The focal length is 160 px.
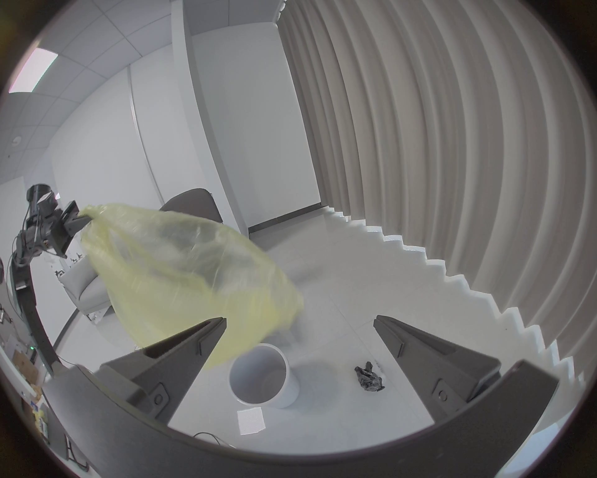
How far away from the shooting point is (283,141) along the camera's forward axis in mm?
1876

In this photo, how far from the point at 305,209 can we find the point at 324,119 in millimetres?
1215

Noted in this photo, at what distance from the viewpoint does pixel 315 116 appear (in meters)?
1.563

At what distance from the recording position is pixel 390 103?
0.747 metres

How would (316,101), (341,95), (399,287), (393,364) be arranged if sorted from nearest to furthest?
(393,364) → (399,287) → (341,95) → (316,101)

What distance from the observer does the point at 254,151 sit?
1.827 metres

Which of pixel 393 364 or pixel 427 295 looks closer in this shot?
pixel 393 364

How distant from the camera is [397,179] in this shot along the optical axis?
1001 mm

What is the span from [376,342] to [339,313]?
0.839 ft

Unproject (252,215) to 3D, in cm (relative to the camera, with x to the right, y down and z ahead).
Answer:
(-61.5, -32.2, 212.7)

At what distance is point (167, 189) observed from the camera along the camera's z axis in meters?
1.643

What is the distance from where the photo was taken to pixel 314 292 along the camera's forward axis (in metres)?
1.016

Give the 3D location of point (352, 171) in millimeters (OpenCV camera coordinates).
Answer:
(513, -647, 1418)

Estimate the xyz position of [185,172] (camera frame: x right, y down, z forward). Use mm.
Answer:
(-1377, -817, 1625)

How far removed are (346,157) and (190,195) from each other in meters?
1.325

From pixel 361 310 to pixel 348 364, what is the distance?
304mm

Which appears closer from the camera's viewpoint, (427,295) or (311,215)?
(427,295)

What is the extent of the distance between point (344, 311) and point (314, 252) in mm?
671

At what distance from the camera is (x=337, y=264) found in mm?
1201

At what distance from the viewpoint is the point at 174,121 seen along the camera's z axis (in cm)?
134.0

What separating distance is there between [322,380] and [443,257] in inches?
39.82

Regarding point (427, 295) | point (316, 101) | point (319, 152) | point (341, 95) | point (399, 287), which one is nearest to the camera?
point (427, 295)
